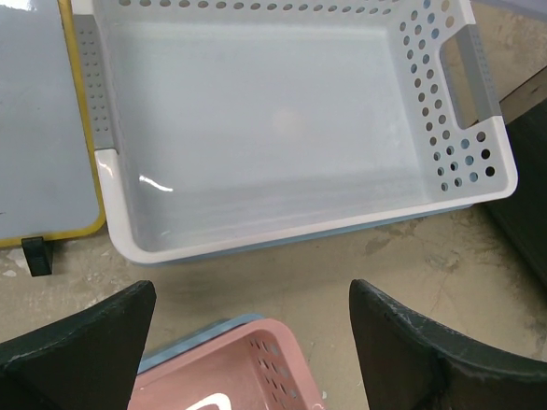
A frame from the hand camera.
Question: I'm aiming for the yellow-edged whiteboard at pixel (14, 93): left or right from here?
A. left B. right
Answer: A

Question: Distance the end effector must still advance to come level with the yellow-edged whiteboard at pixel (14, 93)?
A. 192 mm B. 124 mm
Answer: A

